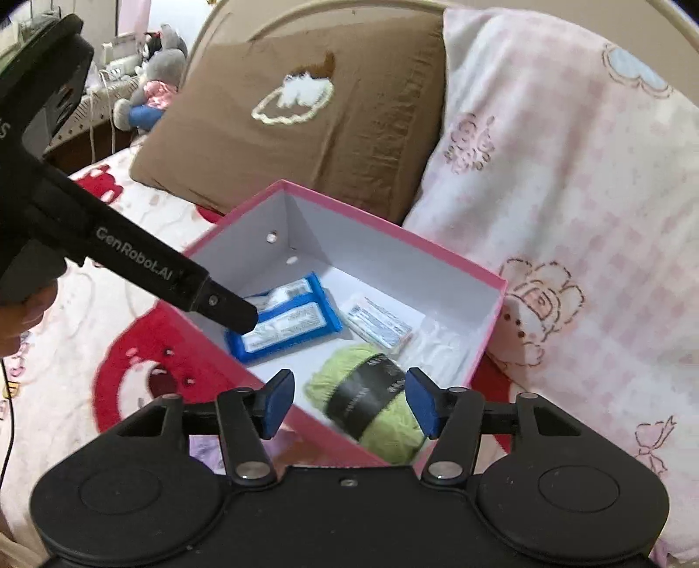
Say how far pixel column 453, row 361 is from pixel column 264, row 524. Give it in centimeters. 30.5 centimeters
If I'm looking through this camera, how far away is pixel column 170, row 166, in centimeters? 51.4 centimeters
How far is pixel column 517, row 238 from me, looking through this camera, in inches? 11.1 inches
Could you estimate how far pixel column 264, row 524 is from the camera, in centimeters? 4.3 centimeters
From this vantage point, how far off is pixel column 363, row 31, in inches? 12.8 inches
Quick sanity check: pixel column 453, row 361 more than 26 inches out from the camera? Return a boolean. false
